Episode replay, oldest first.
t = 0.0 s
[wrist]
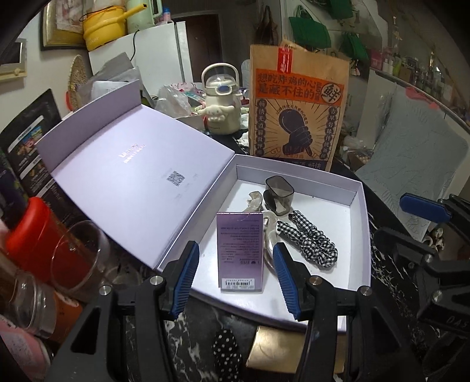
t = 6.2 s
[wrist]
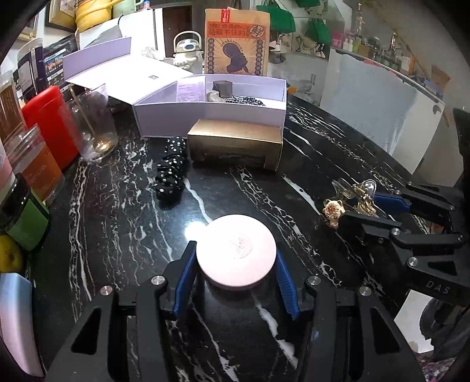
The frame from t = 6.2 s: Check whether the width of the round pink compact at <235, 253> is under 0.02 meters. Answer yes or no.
no
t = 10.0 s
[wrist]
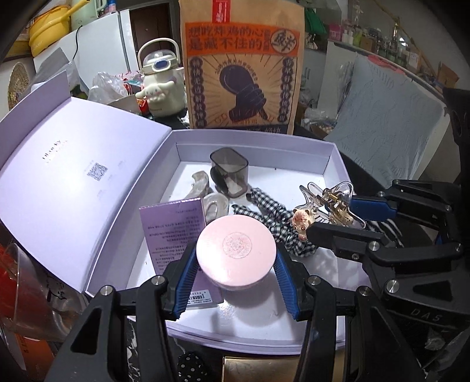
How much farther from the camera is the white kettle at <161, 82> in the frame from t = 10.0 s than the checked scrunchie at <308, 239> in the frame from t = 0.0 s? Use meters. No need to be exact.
0.09
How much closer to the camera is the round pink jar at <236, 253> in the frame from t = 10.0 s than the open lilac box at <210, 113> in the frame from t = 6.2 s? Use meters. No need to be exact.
0.10
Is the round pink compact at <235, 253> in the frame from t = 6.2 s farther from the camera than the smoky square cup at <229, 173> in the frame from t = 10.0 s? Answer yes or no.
no
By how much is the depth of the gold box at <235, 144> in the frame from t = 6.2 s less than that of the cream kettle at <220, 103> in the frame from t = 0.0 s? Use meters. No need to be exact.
0.21
